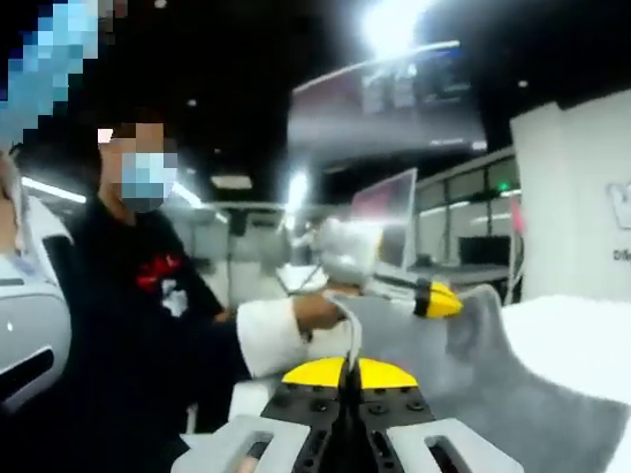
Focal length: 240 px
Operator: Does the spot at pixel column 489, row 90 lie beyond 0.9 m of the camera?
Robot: yes
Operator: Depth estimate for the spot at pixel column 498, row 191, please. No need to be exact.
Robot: 2.9 m
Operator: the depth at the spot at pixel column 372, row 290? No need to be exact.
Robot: 0.3 m
